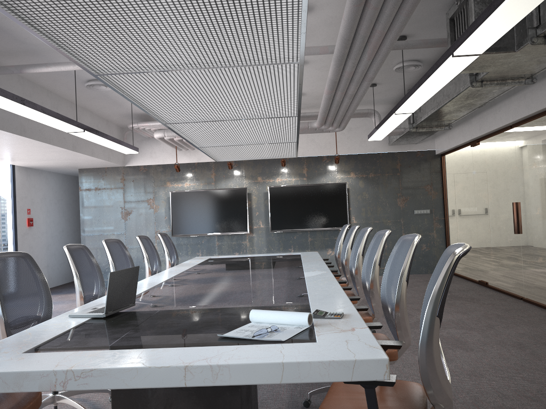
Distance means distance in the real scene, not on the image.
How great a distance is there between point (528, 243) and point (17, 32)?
662 cm

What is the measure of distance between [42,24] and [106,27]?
0.30 m

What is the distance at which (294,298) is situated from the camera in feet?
10.8

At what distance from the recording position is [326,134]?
9839mm

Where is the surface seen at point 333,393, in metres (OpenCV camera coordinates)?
(0.30, 0.92, 2.31)

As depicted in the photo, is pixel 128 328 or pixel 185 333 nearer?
pixel 185 333

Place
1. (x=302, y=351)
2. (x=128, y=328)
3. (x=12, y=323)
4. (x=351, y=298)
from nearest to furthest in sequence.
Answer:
(x=302, y=351) < (x=128, y=328) < (x=12, y=323) < (x=351, y=298)

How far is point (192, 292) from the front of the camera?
12.6 ft

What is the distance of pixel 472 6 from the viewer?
4.16 meters

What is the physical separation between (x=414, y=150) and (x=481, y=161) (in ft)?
6.95

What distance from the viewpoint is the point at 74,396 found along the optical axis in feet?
12.1

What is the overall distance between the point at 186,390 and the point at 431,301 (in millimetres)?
1209

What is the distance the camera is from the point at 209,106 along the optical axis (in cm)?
412

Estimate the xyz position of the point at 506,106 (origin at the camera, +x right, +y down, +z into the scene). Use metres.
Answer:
(3.20, -1.35, 6.48)

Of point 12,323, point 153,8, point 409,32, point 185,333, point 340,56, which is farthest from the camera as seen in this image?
point 409,32

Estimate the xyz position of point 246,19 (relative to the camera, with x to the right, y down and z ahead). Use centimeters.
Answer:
(-13, -92, 235)

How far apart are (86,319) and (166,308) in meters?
0.51

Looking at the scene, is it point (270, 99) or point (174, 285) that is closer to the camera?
point (270, 99)

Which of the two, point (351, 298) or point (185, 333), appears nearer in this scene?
point (185, 333)

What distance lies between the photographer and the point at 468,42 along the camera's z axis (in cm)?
324

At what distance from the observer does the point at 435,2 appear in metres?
4.64

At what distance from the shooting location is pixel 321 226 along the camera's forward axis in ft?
31.7

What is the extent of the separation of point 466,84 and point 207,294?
150 inches
